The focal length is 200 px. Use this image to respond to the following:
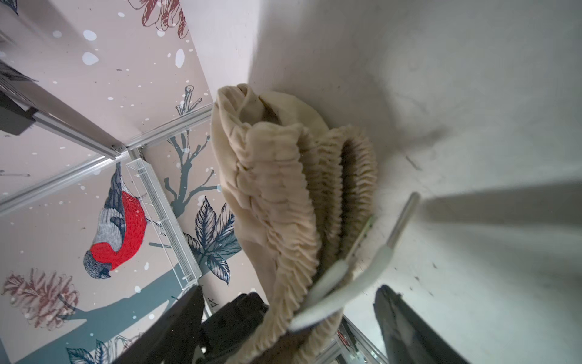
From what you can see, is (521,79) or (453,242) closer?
(521,79)

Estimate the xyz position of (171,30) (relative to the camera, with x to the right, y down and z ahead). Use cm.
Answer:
(-30.6, -35.8, 52.4)

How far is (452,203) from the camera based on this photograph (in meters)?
0.083

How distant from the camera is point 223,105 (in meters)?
0.106

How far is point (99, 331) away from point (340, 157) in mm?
1035

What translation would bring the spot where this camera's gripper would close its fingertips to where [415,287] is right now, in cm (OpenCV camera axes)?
(8.4, 1.7, 4.1)

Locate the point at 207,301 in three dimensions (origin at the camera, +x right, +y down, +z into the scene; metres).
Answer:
(-0.308, 0.427, 0.762)

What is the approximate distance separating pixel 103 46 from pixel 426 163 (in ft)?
2.288

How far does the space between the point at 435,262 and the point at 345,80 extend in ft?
0.329

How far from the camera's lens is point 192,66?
0.656 metres

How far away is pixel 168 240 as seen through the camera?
0.746m

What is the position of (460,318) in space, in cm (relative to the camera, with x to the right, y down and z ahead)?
(9.3, 7.1, 11.1)

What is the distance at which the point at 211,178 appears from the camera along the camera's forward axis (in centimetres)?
84.6

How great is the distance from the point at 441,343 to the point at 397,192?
0.062 m

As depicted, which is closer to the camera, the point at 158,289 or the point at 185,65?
the point at 185,65

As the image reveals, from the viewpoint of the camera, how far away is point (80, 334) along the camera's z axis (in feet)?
2.258

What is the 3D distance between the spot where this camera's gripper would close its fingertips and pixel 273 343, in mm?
25

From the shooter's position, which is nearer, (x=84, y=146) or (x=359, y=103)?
(x=359, y=103)

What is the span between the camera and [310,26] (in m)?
0.108

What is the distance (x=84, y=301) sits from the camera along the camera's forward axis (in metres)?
0.707

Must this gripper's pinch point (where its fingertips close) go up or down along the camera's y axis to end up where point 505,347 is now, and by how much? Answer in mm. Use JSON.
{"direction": "down", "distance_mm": 21}

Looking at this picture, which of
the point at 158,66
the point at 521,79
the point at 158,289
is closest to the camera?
the point at 521,79

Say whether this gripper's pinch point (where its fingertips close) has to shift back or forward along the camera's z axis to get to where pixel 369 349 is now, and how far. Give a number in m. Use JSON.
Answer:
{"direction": "forward", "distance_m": 0.269}

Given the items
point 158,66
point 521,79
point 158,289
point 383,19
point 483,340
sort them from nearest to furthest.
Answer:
point 521,79
point 383,19
point 483,340
point 158,66
point 158,289

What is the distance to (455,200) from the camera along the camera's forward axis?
81mm

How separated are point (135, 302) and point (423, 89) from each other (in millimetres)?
996

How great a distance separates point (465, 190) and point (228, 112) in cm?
10.8
